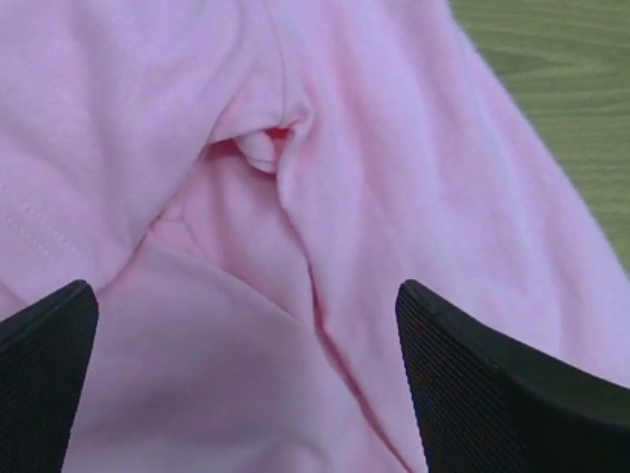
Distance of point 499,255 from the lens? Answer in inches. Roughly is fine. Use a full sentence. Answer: Point 499,255 appears at a camera distance of 9 inches.
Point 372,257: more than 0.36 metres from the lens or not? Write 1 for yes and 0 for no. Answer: 0
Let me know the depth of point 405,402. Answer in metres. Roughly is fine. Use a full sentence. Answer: Looking through the camera, point 405,402 is about 0.21 metres away.
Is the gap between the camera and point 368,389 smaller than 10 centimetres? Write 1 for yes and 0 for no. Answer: 0
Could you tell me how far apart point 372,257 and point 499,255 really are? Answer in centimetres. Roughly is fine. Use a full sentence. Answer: From point 372,257 to point 499,255 it is 5 centimetres.
